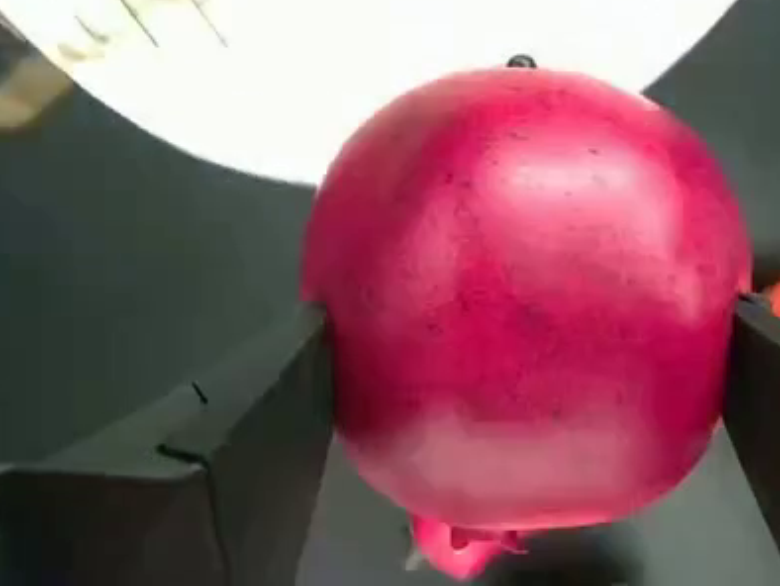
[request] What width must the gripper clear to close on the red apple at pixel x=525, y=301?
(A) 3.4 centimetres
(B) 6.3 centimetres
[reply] (B) 6.3 centimetres
